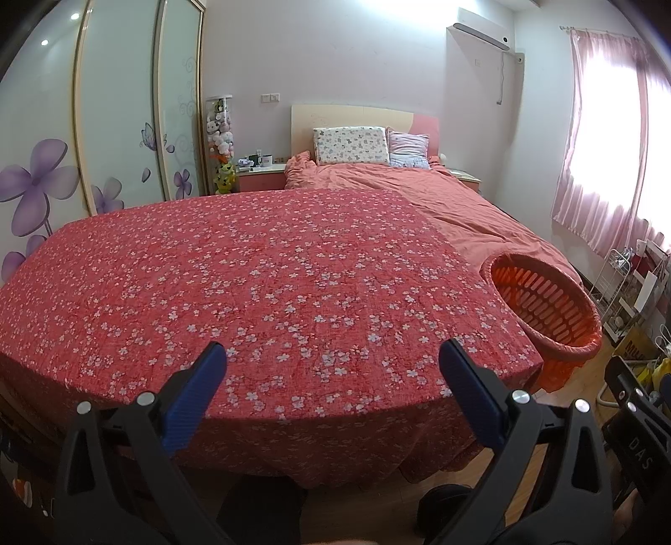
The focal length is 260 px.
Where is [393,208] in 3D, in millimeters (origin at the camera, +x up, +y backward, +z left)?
(147, -554, -130)

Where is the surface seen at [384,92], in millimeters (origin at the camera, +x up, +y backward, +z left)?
(1716, -1962, -465)

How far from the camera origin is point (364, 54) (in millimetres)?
1723

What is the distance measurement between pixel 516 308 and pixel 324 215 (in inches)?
18.61

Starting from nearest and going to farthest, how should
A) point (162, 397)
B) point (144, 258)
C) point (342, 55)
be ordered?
point (162, 397), point (144, 258), point (342, 55)

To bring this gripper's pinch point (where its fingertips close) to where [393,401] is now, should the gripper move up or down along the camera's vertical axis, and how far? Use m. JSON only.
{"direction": "down", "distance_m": 0.077}

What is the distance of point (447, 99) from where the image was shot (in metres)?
2.034

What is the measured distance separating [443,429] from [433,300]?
0.170 meters

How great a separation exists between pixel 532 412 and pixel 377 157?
7.463 feet

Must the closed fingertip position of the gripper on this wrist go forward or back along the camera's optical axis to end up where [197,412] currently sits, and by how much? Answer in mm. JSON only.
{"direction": "back", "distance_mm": 55}

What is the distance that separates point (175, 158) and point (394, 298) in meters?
1.922

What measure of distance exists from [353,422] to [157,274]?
340 mm

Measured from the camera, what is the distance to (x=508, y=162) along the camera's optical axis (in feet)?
7.852

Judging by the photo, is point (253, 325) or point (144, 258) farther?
point (144, 258)

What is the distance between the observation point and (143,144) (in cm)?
106.7

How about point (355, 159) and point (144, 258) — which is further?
point (355, 159)

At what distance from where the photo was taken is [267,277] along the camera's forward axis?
337 millimetres

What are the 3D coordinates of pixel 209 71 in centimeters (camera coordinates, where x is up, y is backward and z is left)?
(183.0, -157.6, 114.1)

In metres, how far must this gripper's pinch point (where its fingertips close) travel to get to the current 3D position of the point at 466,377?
0.068

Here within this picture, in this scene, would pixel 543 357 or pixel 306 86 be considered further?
pixel 306 86

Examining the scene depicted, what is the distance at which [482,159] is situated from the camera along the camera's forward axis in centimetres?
245.9

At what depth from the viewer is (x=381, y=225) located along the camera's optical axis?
471mm

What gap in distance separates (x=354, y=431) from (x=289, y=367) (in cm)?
8.8

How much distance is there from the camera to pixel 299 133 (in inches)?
79.53

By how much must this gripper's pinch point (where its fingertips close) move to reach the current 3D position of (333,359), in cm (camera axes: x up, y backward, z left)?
(-4.8, -10.8, 0.2)

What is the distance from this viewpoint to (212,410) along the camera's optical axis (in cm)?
18.1

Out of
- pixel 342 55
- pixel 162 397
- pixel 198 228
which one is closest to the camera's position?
pixel 162 397
